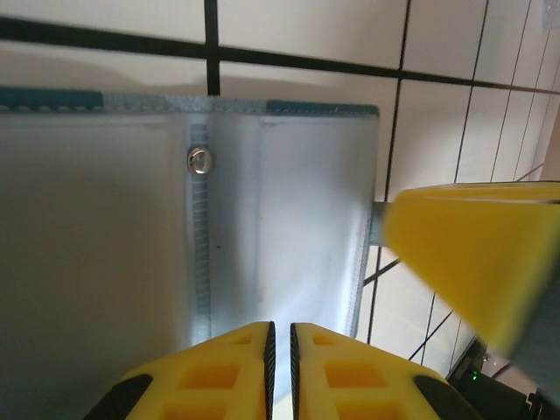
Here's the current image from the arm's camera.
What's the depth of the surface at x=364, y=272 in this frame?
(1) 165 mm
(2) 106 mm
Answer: 1
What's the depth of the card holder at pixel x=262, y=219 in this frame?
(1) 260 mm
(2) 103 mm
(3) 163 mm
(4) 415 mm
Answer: 2
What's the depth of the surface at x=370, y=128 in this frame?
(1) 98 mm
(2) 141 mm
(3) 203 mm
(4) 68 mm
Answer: 2
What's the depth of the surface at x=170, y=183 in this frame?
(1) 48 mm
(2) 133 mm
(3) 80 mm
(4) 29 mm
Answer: 3
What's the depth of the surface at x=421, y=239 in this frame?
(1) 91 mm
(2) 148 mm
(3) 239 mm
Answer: 1
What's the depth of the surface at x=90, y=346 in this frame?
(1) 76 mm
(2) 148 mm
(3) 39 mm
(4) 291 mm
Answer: 1
